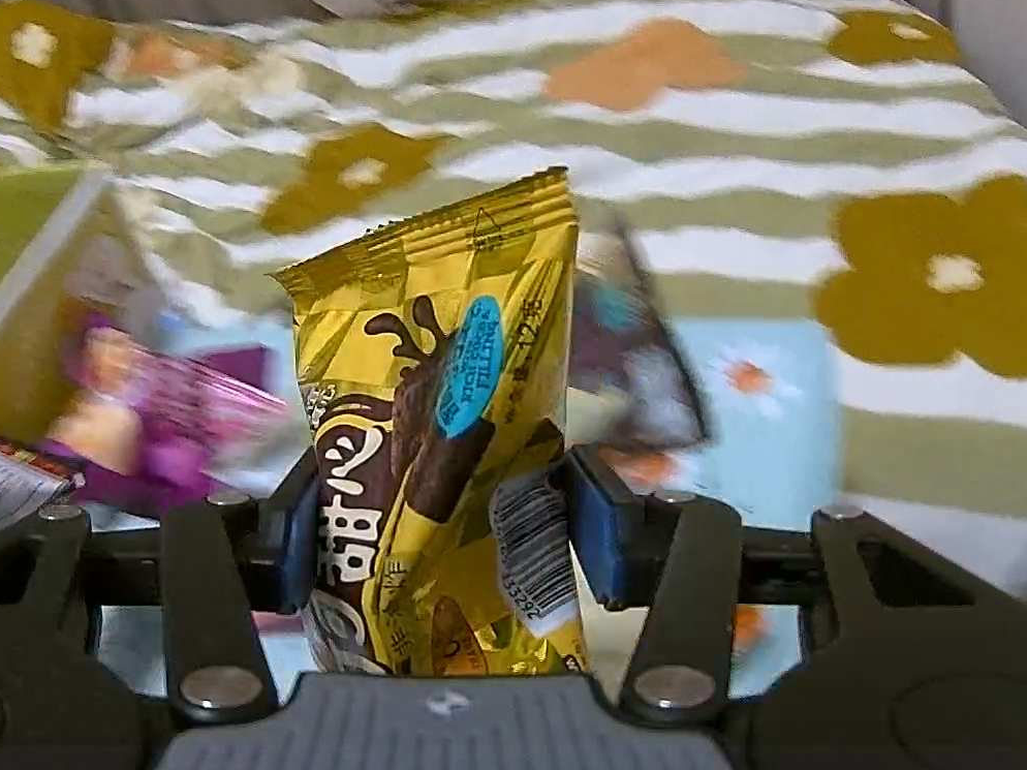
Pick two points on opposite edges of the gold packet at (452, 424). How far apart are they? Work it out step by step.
Actual size ≈ 4.0 cm
Opposite edges: (312, 428), (560, 421)
Apparent size = √((560 - 312)² + (428 - 421)²) = 248 px
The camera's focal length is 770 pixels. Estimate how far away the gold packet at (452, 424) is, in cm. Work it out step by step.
Depth = focal length · actual size / apparent size = 770 · 4.0 / 248 = 12.4 cm
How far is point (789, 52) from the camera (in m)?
0.93
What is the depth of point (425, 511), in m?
0.11
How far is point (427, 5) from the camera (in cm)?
134.5
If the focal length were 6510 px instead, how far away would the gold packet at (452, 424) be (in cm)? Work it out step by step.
Depth = focal length · actual size / apparent size = 6510 · 4.0 / 248 = 105.0 cm
